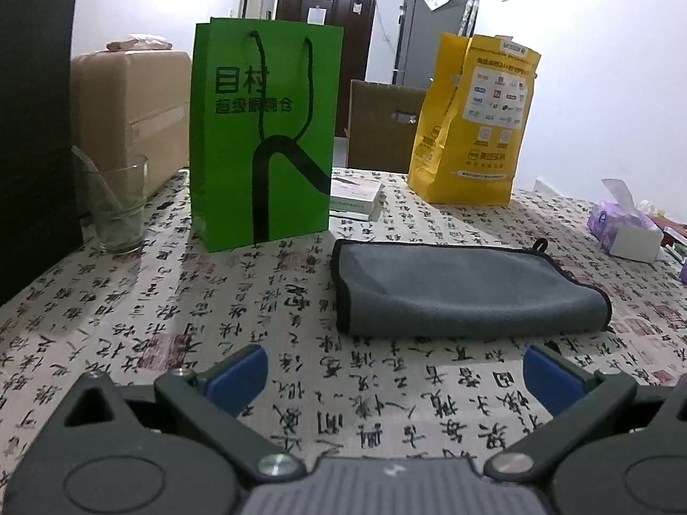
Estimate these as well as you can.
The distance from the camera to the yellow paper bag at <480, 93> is 0.617 meters.
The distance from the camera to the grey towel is 0.441 meters.
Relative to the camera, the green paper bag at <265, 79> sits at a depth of 0.404 meters.
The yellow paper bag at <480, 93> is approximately 0.191 meters in width.
